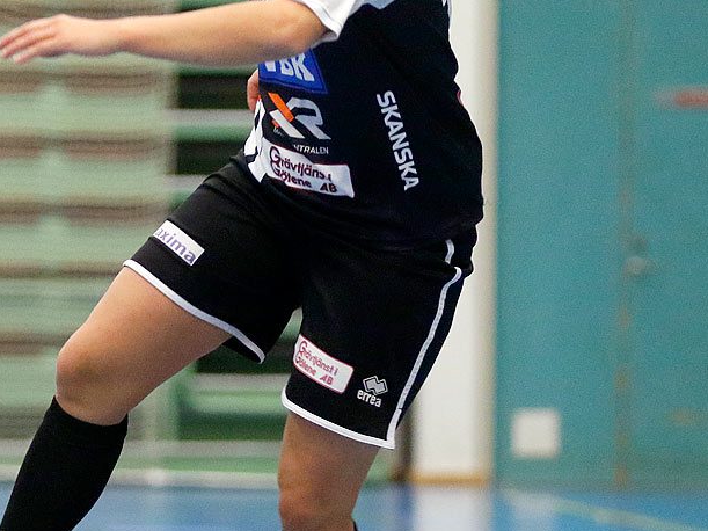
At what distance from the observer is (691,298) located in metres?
25.3

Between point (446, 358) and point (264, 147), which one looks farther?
point (446, 358)

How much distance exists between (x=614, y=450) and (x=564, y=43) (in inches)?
96.7

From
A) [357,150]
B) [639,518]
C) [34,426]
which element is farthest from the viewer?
[34,426]

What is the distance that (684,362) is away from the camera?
25.2 meters

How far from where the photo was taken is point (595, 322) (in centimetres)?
2516

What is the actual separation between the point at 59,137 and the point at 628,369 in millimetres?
3687

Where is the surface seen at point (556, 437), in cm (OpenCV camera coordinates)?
(121, 103, 2511)

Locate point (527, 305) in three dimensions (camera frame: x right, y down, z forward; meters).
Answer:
(1.04, 0.24, 25.06)

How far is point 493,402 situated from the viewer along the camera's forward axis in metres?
25.0

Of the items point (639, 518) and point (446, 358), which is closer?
point (639, 518)

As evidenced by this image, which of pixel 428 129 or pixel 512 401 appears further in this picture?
pixel 512 401

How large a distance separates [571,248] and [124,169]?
2735 millimetres

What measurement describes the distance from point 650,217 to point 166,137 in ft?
9.77

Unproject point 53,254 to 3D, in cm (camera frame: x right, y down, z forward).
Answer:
(-177, -6, 2462)

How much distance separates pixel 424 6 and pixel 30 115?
1772cm

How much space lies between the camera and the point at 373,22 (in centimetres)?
698

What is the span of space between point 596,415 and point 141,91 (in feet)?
11.0

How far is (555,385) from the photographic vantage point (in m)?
25.1

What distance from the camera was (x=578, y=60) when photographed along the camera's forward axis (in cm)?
2510

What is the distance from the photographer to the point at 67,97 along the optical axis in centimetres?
2465

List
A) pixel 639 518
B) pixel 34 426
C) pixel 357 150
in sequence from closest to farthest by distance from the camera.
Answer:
pixel 357 150
pixel 639 518
pixel 34 426

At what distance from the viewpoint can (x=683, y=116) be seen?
2524 centimetres
